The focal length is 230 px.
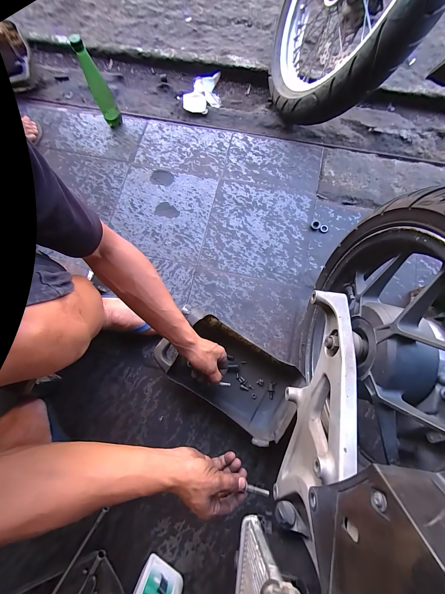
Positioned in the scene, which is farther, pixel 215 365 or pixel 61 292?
pixel 215 365

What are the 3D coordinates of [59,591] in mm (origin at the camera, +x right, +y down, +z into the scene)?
(-354, 640, 509)

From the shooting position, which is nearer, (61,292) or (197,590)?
(61,292)

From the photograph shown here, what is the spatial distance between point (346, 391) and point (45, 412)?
2.198 ft

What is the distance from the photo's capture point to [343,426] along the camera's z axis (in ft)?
0.975

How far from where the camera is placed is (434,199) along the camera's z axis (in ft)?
0.900

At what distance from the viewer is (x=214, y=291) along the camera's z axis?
2.150 feet

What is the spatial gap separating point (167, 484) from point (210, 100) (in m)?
1.122

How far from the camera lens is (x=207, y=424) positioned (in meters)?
0.575

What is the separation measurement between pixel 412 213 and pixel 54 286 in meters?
0.438

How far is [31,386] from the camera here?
1.728ft

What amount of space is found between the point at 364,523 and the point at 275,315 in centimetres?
46.0

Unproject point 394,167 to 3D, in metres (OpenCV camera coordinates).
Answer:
(0.534, -0.401, 0.725)

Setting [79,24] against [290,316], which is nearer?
[290,316]

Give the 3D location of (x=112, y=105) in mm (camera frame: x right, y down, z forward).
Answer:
(-327, -570, 696)

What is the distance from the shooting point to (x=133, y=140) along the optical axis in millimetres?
767

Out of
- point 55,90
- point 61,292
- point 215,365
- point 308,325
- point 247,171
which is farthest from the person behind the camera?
point 55,90

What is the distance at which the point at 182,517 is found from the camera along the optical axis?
1.769 feet

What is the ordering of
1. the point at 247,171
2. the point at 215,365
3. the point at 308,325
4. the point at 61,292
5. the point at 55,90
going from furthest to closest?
1. the point at 55,90
2. the point at 247,171
3. the point at 308,325
4. the point at 215,365
5. the point at 61,292

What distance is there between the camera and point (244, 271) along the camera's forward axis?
66.5 cm

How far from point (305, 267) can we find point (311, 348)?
23.4 centimetres

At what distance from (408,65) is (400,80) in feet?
0.210

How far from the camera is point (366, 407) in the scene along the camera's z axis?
582 mm
